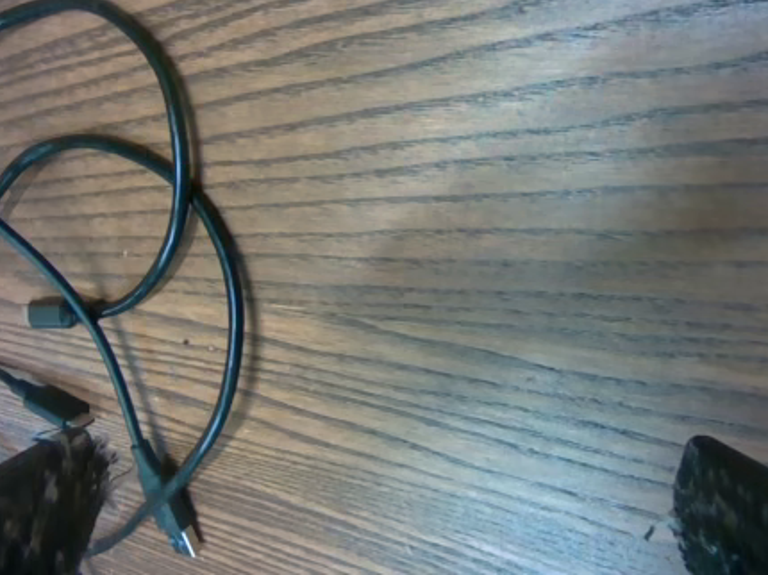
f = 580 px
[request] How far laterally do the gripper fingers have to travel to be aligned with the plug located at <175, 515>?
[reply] 3 inches to the left.
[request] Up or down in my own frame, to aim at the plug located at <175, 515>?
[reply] Down.
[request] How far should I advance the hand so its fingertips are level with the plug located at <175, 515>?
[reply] 3 inches.
